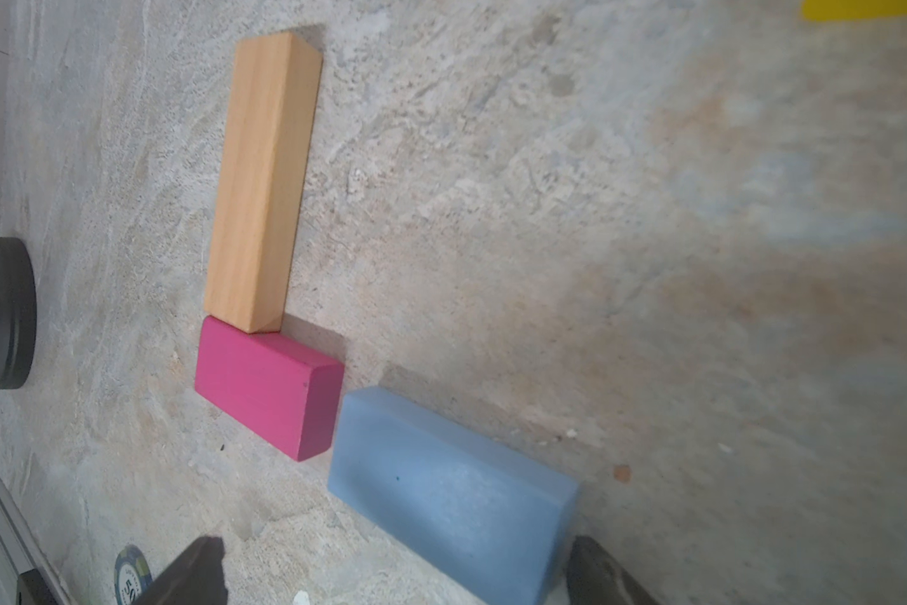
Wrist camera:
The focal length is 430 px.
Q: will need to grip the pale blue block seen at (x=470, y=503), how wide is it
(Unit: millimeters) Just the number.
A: 30
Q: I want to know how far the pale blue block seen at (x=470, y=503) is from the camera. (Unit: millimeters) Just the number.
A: 95
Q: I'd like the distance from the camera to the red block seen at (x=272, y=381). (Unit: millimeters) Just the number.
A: 137
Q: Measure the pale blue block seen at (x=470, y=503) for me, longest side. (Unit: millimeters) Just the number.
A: 59
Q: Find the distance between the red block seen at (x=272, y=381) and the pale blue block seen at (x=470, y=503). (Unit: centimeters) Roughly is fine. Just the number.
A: 7
